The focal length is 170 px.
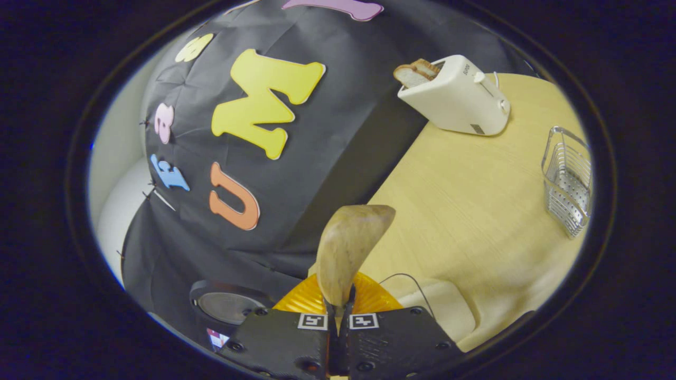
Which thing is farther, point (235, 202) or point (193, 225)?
point (193, 225)

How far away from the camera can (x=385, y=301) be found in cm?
8.9

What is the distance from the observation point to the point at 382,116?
0.415 m

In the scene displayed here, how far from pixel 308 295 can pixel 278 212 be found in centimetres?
62.9

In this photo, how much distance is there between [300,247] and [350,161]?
0.571 metres

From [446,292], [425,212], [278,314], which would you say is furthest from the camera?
[425,212]

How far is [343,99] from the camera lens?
382 millimetres

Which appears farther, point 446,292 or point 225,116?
point 225,116

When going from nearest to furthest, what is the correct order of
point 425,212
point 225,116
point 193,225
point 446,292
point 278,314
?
1. point 278,314
2. point 446,292
3. point 425,212
4. point 225,116
5. point 193,225

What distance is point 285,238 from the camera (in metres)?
0.795

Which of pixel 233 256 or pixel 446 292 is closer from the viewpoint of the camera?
pixel 446 292

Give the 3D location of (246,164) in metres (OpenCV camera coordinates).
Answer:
(-0.319, -0.167, 0.553)

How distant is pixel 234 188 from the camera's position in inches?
24.86

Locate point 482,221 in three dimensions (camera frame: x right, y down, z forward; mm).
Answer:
(248, 31, 213)

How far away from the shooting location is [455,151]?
326 mm

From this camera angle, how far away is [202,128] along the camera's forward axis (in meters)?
0.445

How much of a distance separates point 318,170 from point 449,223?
414mm

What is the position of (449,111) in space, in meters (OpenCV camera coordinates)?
(0.224, -0.210, 0.236)

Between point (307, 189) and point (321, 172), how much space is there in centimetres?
9.1

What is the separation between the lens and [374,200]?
0.596m

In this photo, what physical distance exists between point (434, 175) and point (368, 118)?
0.808ft

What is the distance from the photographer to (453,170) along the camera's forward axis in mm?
318

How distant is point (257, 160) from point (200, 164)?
1.064ft
